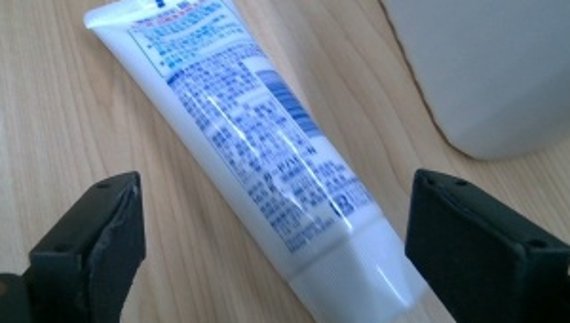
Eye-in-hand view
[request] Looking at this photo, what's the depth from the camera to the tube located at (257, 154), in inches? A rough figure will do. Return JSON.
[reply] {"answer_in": 5}
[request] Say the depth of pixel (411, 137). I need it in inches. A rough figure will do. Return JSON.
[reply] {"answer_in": 7}
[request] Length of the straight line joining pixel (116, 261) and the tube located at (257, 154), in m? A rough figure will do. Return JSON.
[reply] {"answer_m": 0.07}
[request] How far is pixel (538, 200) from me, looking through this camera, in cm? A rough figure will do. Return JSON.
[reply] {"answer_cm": 19}
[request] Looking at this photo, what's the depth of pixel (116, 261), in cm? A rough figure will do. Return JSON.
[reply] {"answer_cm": 7}
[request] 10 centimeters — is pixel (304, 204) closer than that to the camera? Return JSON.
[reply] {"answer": false}
